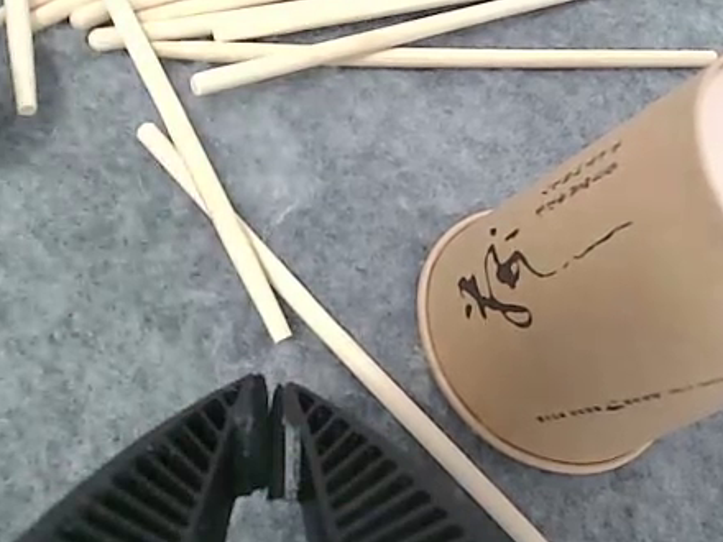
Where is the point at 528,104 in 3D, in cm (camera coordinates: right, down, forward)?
(4.9, -4.9, 22.5)

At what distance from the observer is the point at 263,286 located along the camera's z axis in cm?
17.2

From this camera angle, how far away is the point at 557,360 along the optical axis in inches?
5.99

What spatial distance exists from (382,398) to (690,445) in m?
0.086

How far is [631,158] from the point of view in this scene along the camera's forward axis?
0.421 feet

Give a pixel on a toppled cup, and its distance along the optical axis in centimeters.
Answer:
(608, 314), 13.7 centimeters

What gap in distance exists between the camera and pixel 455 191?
8.09 inches

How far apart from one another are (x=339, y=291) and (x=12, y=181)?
8.1 centimetres

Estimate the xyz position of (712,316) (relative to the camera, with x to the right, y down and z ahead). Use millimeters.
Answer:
(55, 7, 123)

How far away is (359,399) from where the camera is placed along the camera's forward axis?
0.177 m

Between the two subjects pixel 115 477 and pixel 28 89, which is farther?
pixel 28 89

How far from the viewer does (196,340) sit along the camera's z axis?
169mm

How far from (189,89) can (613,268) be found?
11.4cm

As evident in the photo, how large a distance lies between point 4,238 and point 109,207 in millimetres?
24

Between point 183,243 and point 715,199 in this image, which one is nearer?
point 715,199

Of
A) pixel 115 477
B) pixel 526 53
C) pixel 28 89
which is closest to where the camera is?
pixel 115 477

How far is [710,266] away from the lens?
0.390 ft

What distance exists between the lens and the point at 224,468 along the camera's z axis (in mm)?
112
